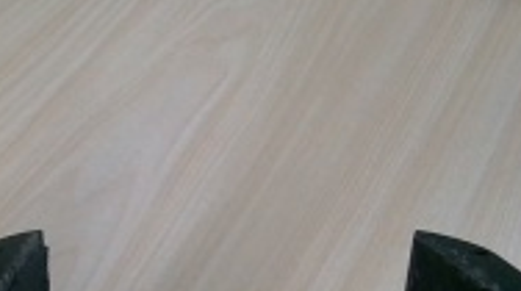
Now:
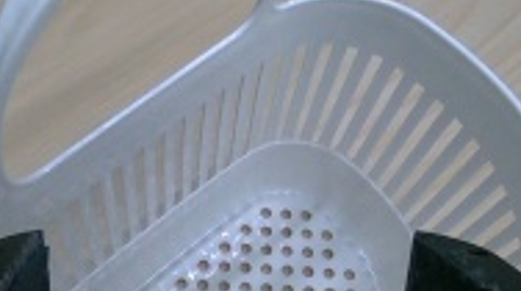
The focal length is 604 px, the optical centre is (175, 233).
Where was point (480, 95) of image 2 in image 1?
out of view
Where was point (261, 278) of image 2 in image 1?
out of view
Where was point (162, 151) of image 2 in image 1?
out of view
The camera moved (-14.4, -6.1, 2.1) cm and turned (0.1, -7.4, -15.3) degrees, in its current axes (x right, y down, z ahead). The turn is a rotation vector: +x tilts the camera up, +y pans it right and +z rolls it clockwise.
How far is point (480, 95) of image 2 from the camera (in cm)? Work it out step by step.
Same point in image 1: out of view, so can't triangulate
Depth by eye ≈ 16.8 cm
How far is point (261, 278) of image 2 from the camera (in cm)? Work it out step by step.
Same point in image 1: out of view, so can't triangulate
Depth by eye ≈ 24.2 cm
